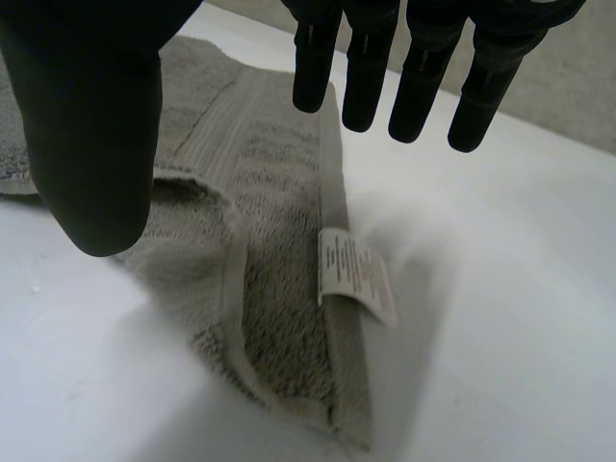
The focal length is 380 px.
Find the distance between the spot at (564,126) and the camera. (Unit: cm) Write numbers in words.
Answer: Fifty-four centimetres
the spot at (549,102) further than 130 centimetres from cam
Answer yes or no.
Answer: No
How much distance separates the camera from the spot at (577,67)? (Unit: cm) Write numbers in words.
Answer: Fifty-one centimetres
